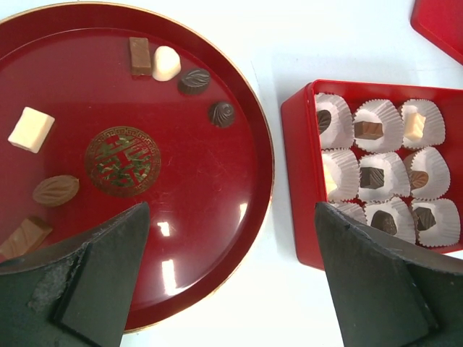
> Looking at the gold-green patterned medallion, how wide is it?
1. 0.6 inches
2. 1.3 inches
3. 5.6 inches
4. 2.7 inches
4.
> Distance between the round glossy plate located at (217, 188) and the crinkled paper cups located at (383, 119) please
1. 17.2 inches
2. 3.1 inches
3. 5.5 inches
4. 9.7 inches
4.
> Determine the distance from the rectangular box located at (298, 181) to the gold-green patterned medallion located at (121, 160).
1. 7.3 inches
2. 14.3 inches
3. 3.7 inches
1.
> i need the depth for the rectangular box
1. 12.3 inches
2. 25.1 inches
1.
> what depth is the round glossy plate at
1. 6.5 inches
2. 11.8 inches
2.
